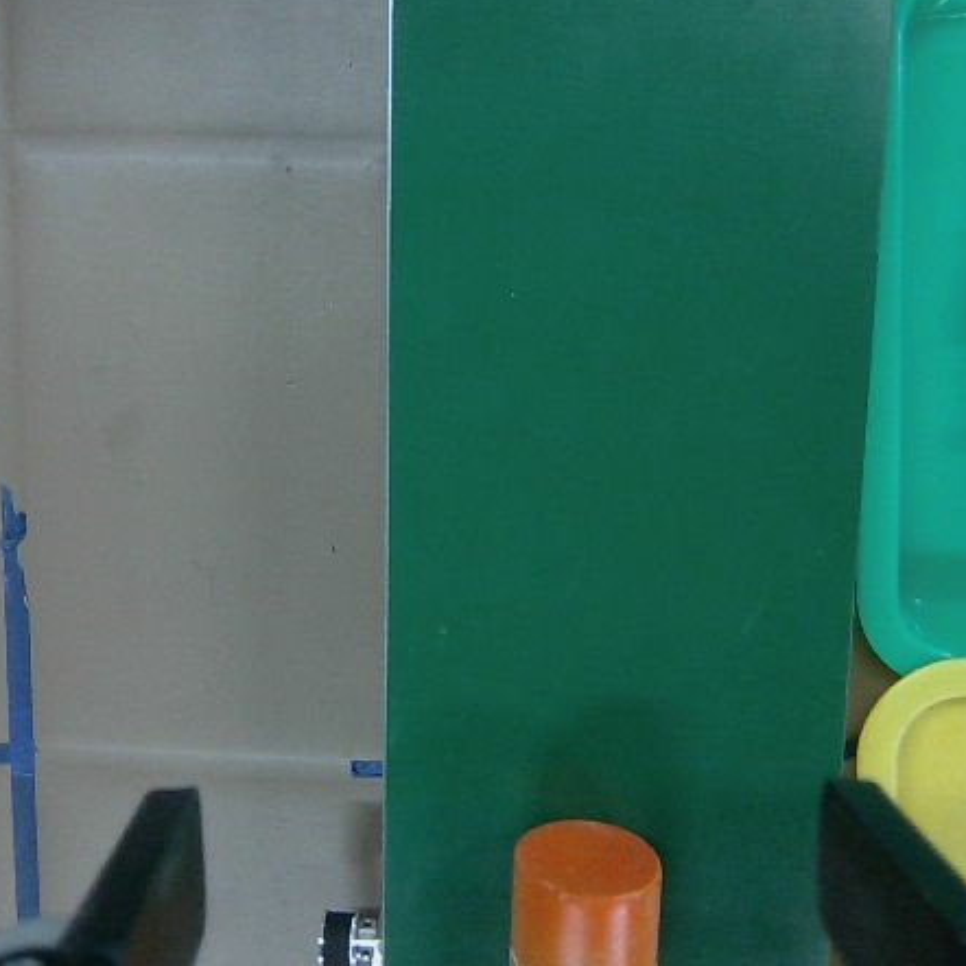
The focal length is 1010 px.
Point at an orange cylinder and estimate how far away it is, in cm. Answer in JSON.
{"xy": [588, 877], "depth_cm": 31.3}
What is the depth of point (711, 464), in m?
0.314
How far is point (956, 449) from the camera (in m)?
0.377
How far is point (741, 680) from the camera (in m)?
0.322
